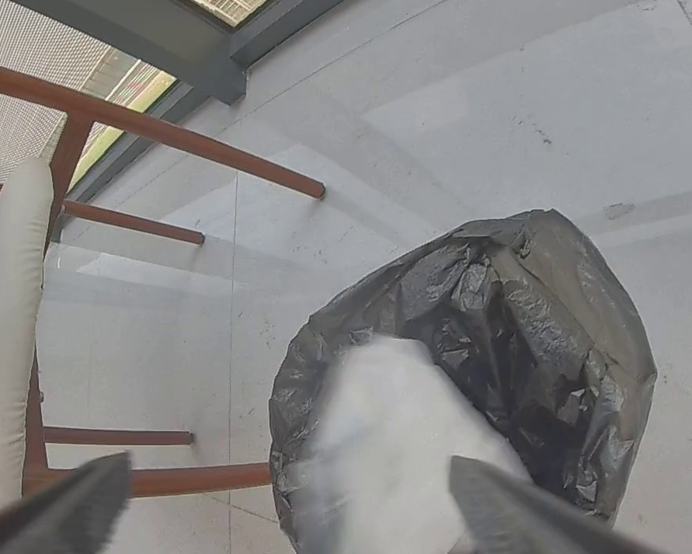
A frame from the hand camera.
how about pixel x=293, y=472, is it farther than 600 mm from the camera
no
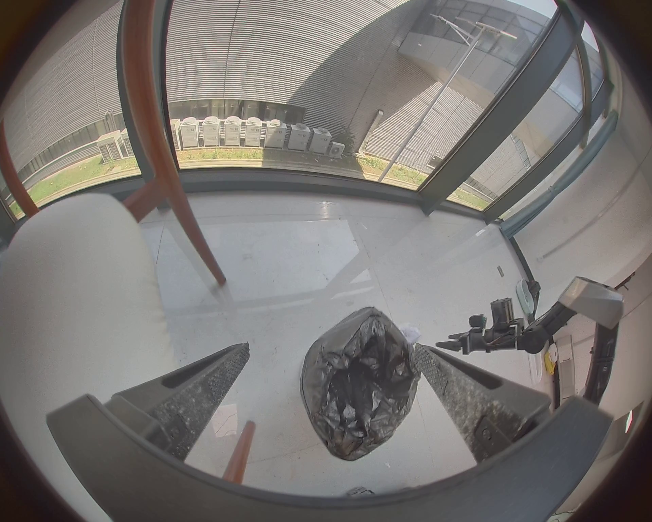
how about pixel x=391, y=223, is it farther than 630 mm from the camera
yes
